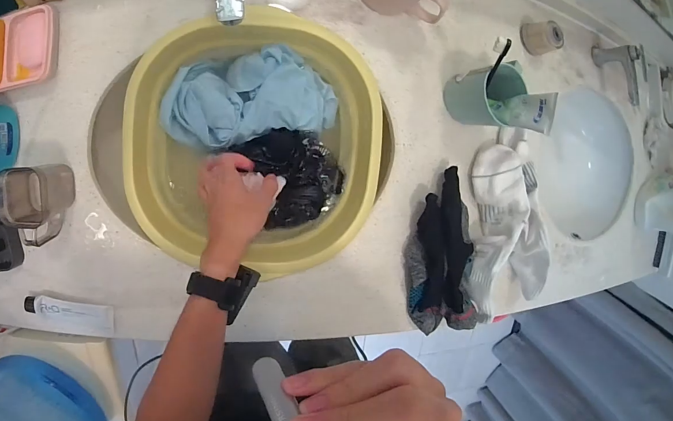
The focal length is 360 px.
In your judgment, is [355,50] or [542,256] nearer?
[355,50]

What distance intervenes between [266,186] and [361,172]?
0.145m

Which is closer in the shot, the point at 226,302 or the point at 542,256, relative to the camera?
the point at 226,302

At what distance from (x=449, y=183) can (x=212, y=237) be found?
325mm

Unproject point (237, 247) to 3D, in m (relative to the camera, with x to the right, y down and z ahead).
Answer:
(-0.108, 0.040, 0.375)

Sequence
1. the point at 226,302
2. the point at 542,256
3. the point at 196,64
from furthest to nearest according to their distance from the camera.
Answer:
the point at 542,256, the point at 196,64, the point at 226,302

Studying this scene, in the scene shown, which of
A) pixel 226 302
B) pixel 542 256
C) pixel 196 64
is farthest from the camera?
pixel 542 256

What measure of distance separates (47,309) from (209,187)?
0.335 meters

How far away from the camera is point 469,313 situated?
0.488 meters

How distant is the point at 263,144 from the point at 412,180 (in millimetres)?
216

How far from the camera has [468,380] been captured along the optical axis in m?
1.707

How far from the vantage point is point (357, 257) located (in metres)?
0.509

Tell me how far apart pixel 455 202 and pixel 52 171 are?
0.562 meters

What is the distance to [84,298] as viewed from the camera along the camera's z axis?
41.8cm

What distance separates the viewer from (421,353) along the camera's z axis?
157.0 centimetres

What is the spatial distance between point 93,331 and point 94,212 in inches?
7.78

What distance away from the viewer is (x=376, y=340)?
5.010 ft

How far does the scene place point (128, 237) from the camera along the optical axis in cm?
42.2

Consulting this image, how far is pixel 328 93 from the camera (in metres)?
0.491

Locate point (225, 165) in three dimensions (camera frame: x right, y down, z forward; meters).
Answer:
(-0.137, -0.057, 0.425)

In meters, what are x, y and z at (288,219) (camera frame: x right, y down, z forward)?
(-0.070, 0.013, 0.511)

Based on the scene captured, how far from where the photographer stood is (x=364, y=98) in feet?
1.514
